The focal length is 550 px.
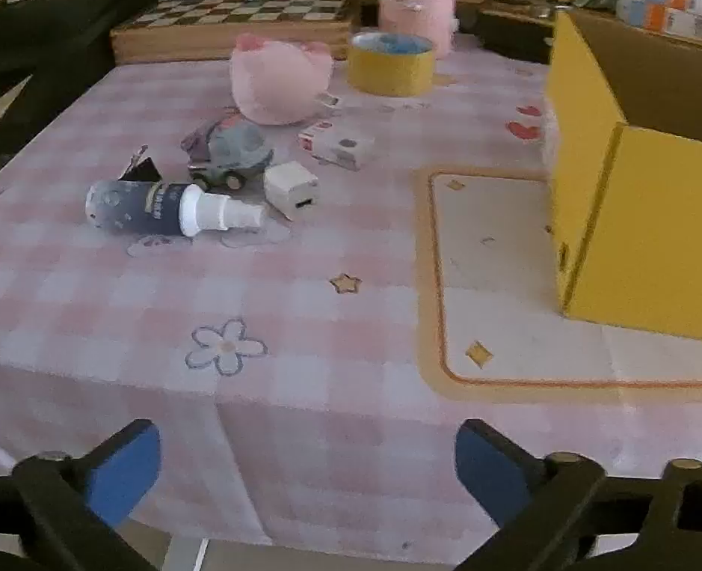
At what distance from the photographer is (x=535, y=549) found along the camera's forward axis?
64 millimetres

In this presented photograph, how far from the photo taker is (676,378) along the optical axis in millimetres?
260

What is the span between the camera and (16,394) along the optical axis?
281 millimetres

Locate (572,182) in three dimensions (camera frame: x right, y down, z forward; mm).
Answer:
(129, -59, 303)

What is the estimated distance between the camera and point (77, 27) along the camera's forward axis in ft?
1.941

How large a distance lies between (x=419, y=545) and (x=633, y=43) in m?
0.395

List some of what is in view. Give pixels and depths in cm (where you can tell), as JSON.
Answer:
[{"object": "yellow tape roll", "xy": [390, 61], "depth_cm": 48.4}, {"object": "chessboard box", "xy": [242, 22]}, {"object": "small white box", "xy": [339, 146], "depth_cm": 40.0}, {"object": "cream mat", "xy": [511, 307], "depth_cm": 30.0}, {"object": "black clip", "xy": [139, 168], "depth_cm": 37.5}, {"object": "grey toy car", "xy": [231, 157], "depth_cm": 35.6}]

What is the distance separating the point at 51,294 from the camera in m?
0.302

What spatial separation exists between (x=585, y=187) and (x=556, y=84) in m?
0.145

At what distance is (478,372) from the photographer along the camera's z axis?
0.266 metres

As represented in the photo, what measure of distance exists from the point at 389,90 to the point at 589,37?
19.7cm

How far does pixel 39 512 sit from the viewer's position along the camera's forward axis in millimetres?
65

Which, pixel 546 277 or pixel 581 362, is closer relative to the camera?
pixel 581 362

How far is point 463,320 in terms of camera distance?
0.957 ft

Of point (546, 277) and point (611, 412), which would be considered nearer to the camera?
point (611, 412)

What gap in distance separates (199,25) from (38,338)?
430 mm

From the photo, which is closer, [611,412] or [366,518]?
[611,412]

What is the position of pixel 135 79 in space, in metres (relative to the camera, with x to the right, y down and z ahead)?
(-0.234, -0.229, 0.555)
